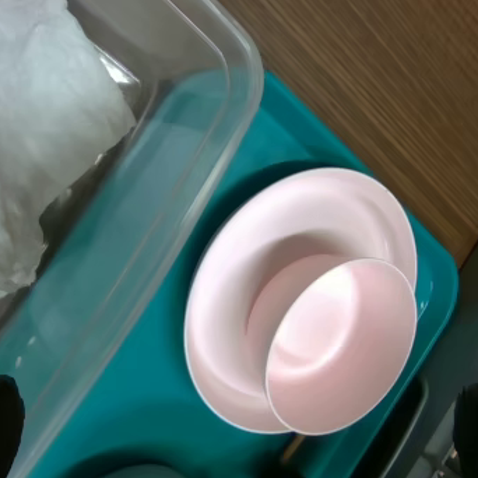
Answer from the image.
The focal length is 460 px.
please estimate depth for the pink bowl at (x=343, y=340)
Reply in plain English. The camera's distance to the pink bowl at (x=343, y=340) comes out to 345mm.
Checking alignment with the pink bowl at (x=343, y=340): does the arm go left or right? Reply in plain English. To reach the pink bowl at (x=343, y=340), the hand has to go right.
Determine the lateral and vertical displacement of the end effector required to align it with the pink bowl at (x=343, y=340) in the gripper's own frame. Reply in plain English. In the gripper frame, pointing the fingers straight at the pink bowl at (x=343, y=340) calls for a shift of 78mm to the right and 147mm down.
